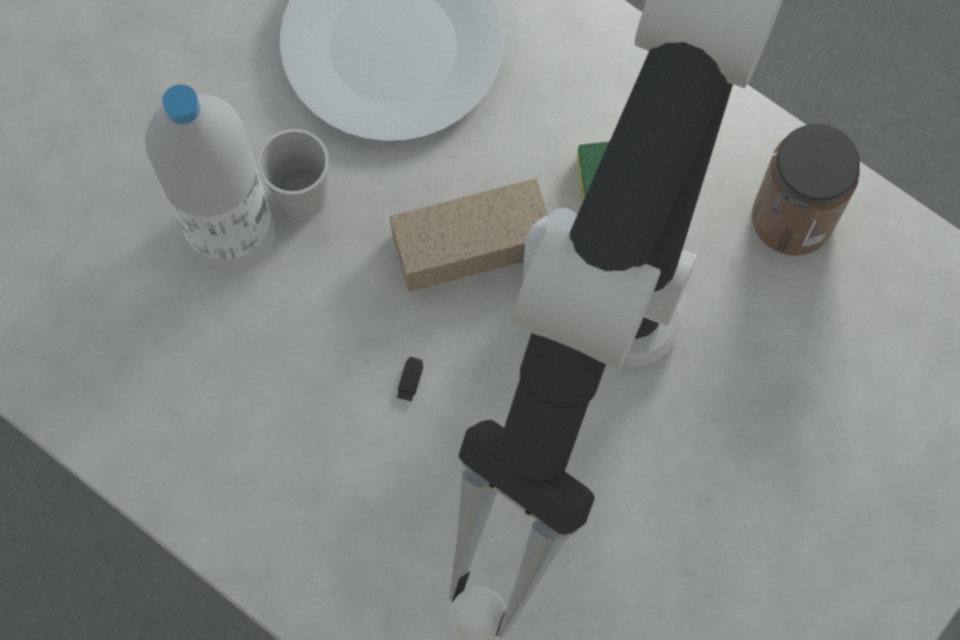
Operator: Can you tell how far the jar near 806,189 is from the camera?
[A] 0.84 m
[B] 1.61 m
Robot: B
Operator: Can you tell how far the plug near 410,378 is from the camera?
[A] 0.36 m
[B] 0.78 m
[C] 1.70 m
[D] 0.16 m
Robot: C
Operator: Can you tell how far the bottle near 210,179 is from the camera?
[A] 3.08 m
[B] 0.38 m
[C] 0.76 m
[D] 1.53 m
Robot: D
